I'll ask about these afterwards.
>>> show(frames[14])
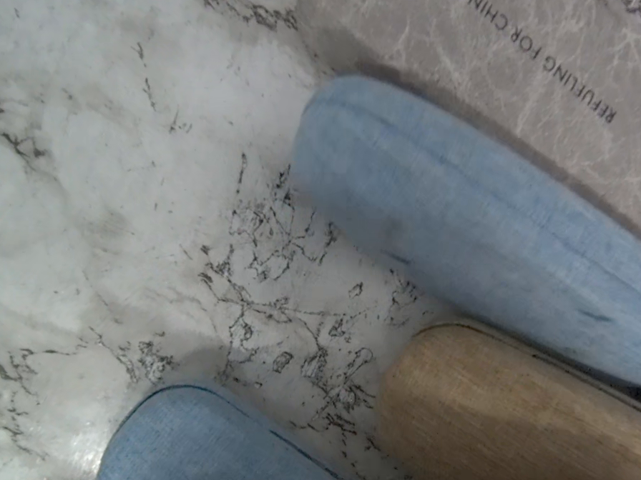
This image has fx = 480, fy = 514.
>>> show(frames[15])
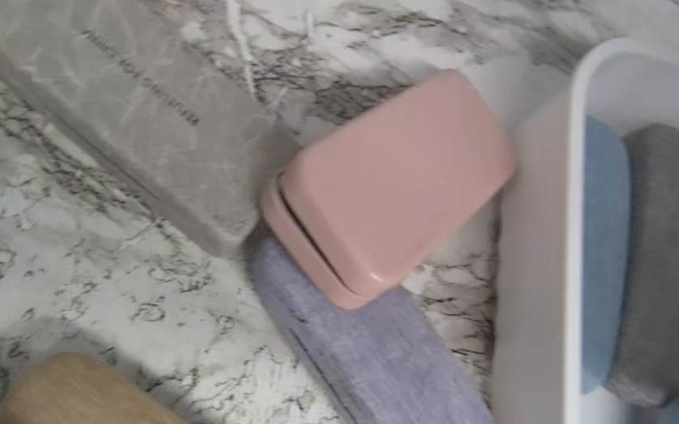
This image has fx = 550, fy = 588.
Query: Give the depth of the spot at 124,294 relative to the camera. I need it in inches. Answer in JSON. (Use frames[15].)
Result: {"result_in": 9.7}
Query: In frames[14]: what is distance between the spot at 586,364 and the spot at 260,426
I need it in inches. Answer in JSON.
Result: {"result_in": 4.7}
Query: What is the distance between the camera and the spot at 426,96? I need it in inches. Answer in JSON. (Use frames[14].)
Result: {"result_in": 6.5}
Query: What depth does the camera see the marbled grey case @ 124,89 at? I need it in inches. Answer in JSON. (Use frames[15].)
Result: {"result_in": 9.5}
